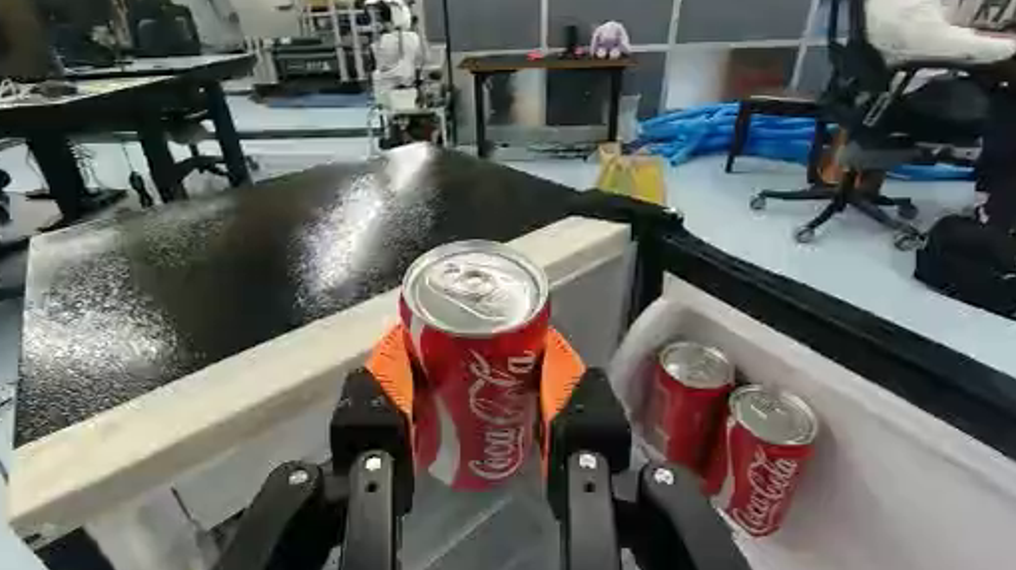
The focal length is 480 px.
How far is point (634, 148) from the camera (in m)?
3.351
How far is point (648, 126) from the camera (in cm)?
338.9
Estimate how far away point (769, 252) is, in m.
2.015
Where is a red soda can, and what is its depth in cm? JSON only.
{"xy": [475, 297], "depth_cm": 17.9}
